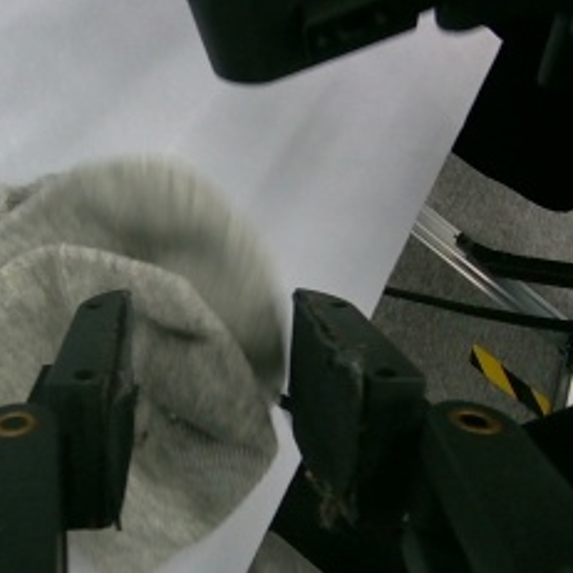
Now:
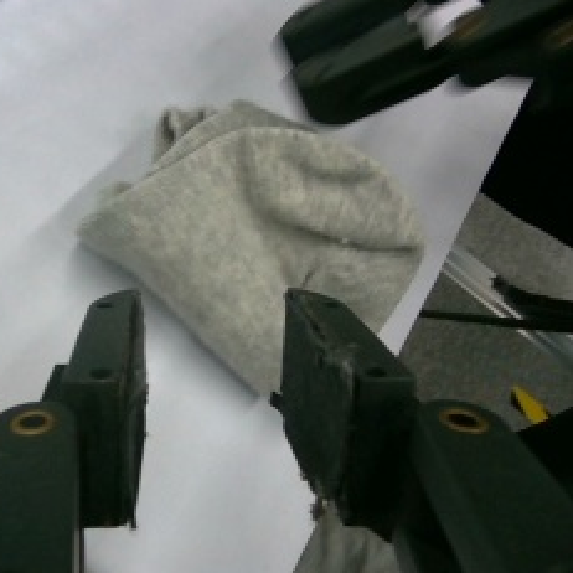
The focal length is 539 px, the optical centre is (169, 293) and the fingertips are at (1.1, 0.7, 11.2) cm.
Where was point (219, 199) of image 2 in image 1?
[21, 343]
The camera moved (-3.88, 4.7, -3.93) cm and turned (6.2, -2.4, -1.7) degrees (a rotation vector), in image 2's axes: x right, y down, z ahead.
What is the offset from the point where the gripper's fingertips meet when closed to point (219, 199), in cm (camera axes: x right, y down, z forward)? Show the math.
Match in image 1: (21, 343)
Lens distortion: small
Without the rotation = (21, 343) rotated by (-6.2, 2.4, 1.7) degrees = (41, 398)
Shift in y = 398 - 199 = 199 px
Pixels from centre = 398 - 293 = 105 px
Depth = (focal length × move down - pixels from centre × move ahead) / shift = (539 × 4.7 - 105 × (-3.93)) / 199 = (2533.3 - (-412.65)) / 199 = 2945.95 / 199 = 14.8 cm
Right of the camera = (x - centre x) × depth / focal length = (219 - 169) × 14.8 / 539 = 1.4 cm
Down from the camera = (y - centre y) × depth / focal length = (199 - 293) × 14.8 / 539 = -2.6 cm
From the fingertips = (right, down, depth) - fingertips = (1.4, -2.6, 14.8) - (1.1, 0.7, 11.2) = (0.3, -3.3, 3.6) cm
Between the fingers? no
